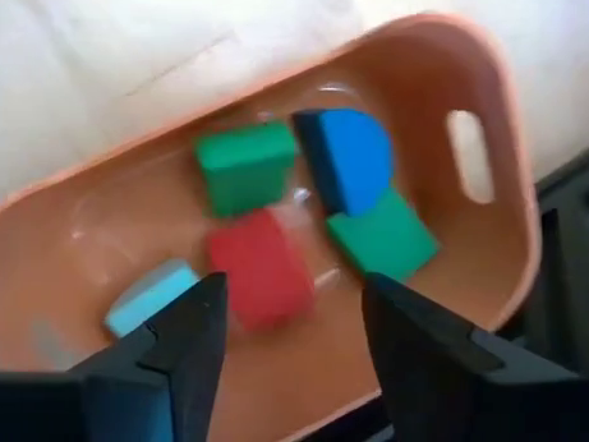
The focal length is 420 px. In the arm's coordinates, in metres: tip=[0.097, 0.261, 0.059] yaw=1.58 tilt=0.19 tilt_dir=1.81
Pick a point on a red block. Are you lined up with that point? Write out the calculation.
Red block: pixel (251, 252)
Where the gripper would land: (258, 224)
Gap right in the image ≈ -0.003 m
Gap up in the image ≈ -0.010 m
Image right, in the arm's axes = (cos(yaw), sin(yaw)) = (cos(1.58), sin(1.58)) = (-0.009, 1.000)
Image up, in the arm's axes = (-sin(yaw), cos(yaw)) = (-1.000, -0.009)
Move = gap right × image right + gap up × image up = -0.003 × (-0.009, 1.000) + (-0.010) × (-1.000, -0.009) = (0.010, -0.003) m
New position = tip + move = (0.097, 0.261) + (0.010, -0.003) = (0.107, 0.258) m
Distance to move = √(0.010² + (-0.003)²) = 0.010 m
Lined up (within 0.02 m)? 0.010 < 0.02, so yes
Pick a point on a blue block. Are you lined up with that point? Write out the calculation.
Blue block: pixel (343, 136)
Where the gripper would land: (258, 224)
Gap right in the image ≈ 0.027 m
Gap up in the image ≈ 0.033 m
Image right, in the arm's axes = (cos(yaw), sin(yaw)) = (cos(1.58), sin(1.58)) = (-0.009, 1.000)
Image up, in the arm's axes = (-sin(yaw), cos(yaw)) = (-1.000, -0.009)
Move = gap right × image right + gap up × image up = 0.027 × (-0.009, 1.000) + 0.033 × (-1.000, -0.009) = (-0.033, 0.027) m
New position = tip + move = (0.097, 0.261) + (-0.033, 0.027) = (0.064, 0.288) m
Distance to move = √((-0.033)² + 0.027²) = 0.043 m
Lined up (within 0.02 m)? 0.043 ≥ 0.02, so no
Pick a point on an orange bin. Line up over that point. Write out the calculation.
Orange bin: pixel (90, 228)
Where the gripper would land: (258, 224)
Gap right in the image ≈ -0.062 m
Gap up in the image ≈ -0.003 m
Image right, in the arm's axes = (cos(yaw), sin(yaw)) = (cos(1.58), sin(1.58)) = (-0.009, 1.000)
Image up, in the arm's axes = (-sin(yaw), cos(yaw)) = (-1.000, -0.009)
Move = gap right × image right + gap up × image up = -0.062 × (-0.009, 1.000) + (-0.003) × (-1.000, -0.009) = (0.004, -0.062) m
New position = tip + move = (0.097, 0.261) + (0.004, -0.062) = (0.101, 0.199) m
Distance to move = √(0.004² + (-0.062)²) = 0.062 m
Lined up before moving (within 0.02 m)? 0.062 ≥ 0.02, so no
